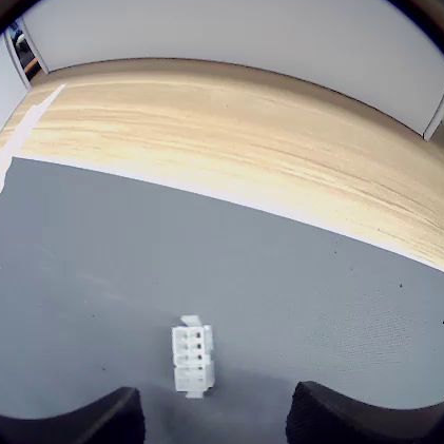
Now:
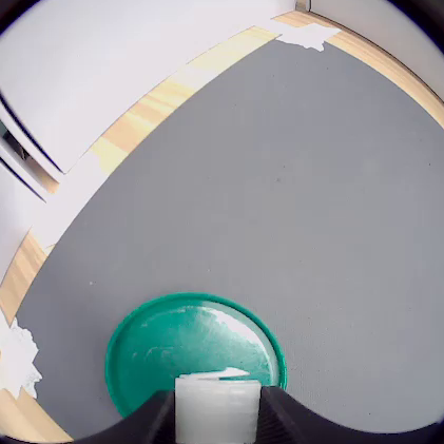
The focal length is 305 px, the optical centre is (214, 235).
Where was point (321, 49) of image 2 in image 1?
[3, 186]
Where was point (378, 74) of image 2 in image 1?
[59, 174]
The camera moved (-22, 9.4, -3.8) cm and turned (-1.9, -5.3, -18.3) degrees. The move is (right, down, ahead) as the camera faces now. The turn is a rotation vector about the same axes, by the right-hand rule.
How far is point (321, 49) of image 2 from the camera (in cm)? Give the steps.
Match in image 1: (3, 186)
Lens distortion: too large to triangulate
Depth ≈ 20.1 cm
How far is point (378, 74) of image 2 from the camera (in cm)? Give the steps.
Match in image 1: (59, 174)
Lens distortion: too large to triangulate
Depth ≈ 19.0 cm
